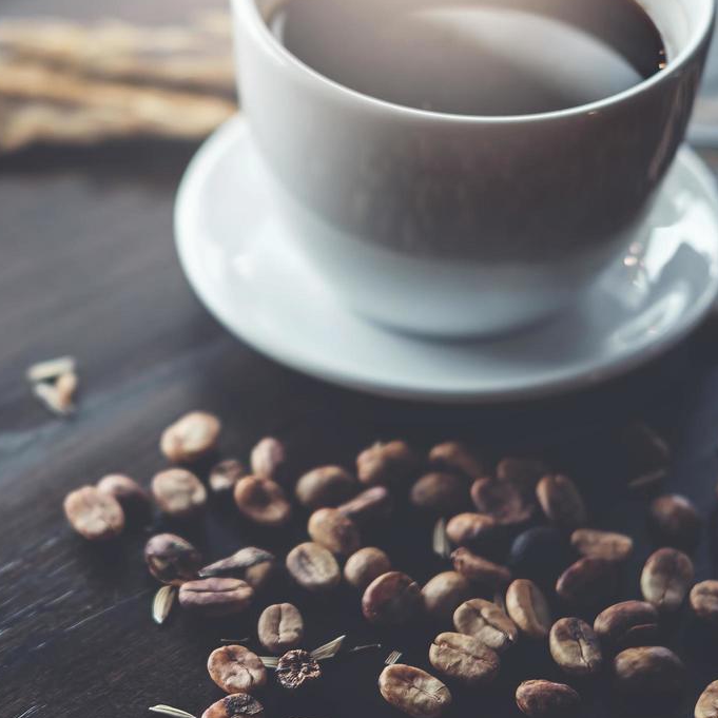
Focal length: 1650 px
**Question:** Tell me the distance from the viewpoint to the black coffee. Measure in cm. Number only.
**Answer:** 36.2

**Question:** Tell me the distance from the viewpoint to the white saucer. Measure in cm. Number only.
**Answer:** 35.5

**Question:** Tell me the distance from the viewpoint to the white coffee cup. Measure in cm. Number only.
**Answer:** 31.9

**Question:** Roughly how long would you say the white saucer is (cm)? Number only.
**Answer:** 11.8

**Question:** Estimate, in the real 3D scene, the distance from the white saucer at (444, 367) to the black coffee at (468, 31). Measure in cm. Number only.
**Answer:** 7.4

